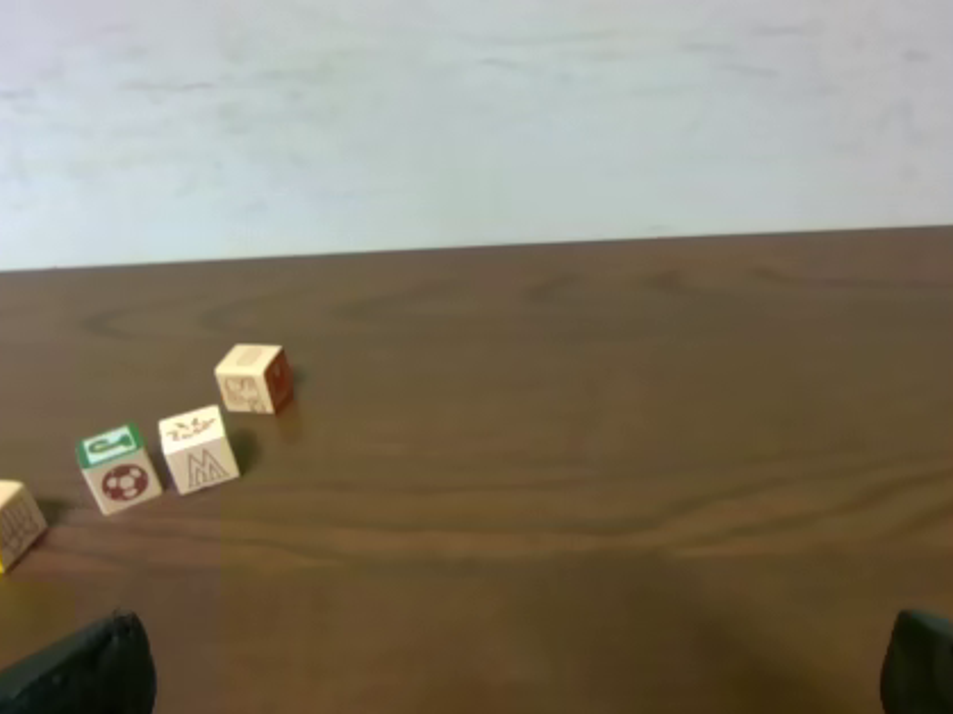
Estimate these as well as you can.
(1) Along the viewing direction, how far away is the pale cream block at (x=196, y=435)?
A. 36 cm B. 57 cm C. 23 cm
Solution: A
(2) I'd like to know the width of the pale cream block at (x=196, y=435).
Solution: 3 cm.
